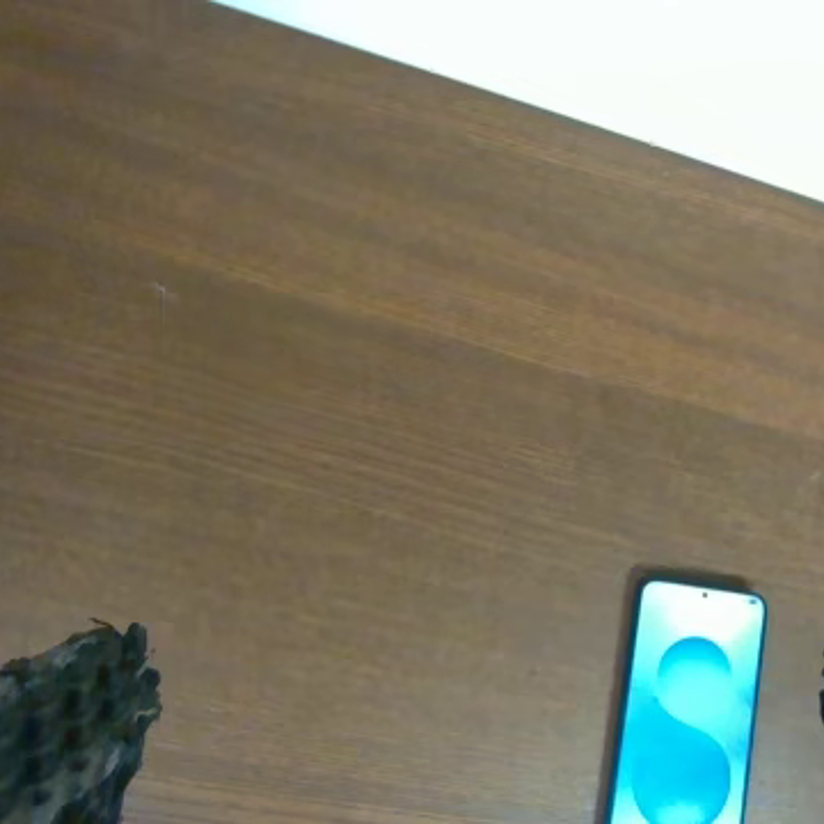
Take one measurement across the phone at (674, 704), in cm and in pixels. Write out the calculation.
Real size ≈ 7.7 cm
Endpoints: (620, 698), (754, 713)
Size in pixels = √((754 − 620)² + (713 − 698)²) = 135 px
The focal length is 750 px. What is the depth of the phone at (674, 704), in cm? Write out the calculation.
Depth = focal length × real size / size in pixels = 750 × 7.7 / 135 = 42.8 cm
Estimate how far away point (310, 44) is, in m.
0.419
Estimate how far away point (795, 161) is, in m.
0.438
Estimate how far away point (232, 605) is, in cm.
37.4
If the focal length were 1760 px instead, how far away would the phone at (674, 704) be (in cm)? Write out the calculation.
Depth = focal length × real size / size in pixels = 1760 × 7.7 / 135 = 100.4 cm
